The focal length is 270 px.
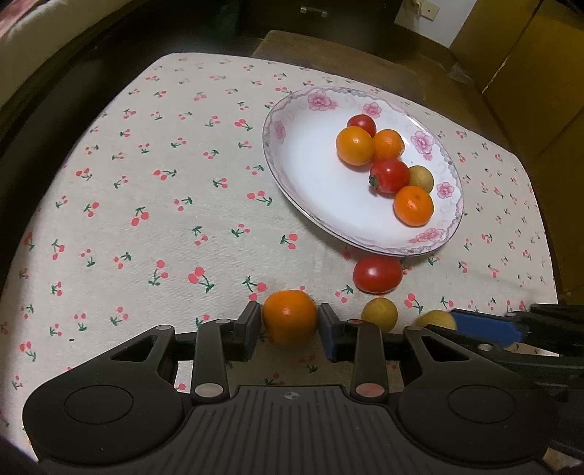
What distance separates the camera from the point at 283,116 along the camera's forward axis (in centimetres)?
21.8

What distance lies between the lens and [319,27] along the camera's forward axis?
0.733m

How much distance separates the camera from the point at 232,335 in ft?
0.347

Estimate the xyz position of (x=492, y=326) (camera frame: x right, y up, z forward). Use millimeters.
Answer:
(129, -51, 135)

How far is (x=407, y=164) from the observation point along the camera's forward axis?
251mm

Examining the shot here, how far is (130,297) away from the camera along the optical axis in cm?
15.9

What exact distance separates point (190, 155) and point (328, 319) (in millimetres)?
177

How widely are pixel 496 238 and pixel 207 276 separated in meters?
0.297

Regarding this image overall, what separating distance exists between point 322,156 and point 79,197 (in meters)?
0.216

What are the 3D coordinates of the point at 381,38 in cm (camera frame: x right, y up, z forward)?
(32.9, 75.5, 73.9)

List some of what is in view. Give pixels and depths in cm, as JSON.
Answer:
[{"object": "cherry-print tablecloth", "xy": [146, 205], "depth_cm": 18.7}, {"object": "orange mandarin", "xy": [289, 317], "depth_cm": 14.0}, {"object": "plate", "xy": [310, 183], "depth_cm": 21.5}]

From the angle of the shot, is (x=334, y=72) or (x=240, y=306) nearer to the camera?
(x=240, y=306)

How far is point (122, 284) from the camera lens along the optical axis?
0.528ft

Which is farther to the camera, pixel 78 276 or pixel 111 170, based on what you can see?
pixel 111 170

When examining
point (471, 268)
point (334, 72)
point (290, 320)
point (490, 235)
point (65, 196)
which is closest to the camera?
point (290, 320)

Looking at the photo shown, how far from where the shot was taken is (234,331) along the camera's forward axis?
0.109m

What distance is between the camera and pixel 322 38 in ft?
2.546

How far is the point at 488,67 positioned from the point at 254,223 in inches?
47.84
